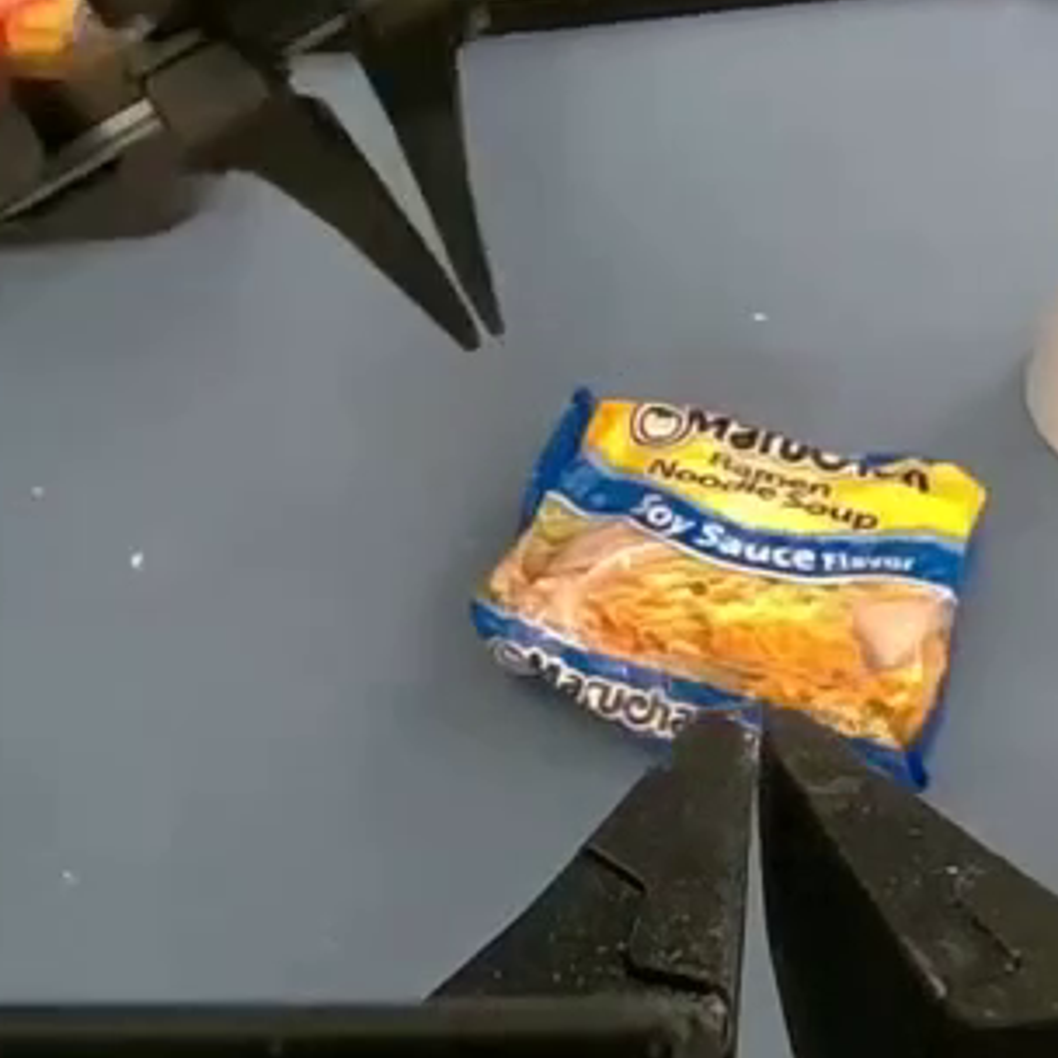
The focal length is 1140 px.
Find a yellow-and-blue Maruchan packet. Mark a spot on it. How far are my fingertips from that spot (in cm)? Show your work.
Where the fingertips would meet: pixel (769, 776), depth ≈ 10.9 cm
Yellow-and-blue Maruchan packet: pixel (729, 572), depth ≈ 31.0 cm
Ahead = object depth - fingertip depth = 31.0 - 10.9 = 20.1 cm
Right of the fingertips ≈ 0.8 cm
Down from the fingertips ≈ -2.1 cm
Total distance = √(ahead² + right² + down²) = √(20.1² + 0.8² + (-2.1)²) = 20.2 cm
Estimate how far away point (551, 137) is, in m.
0.533
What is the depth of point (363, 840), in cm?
29.9
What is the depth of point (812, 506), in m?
0.328
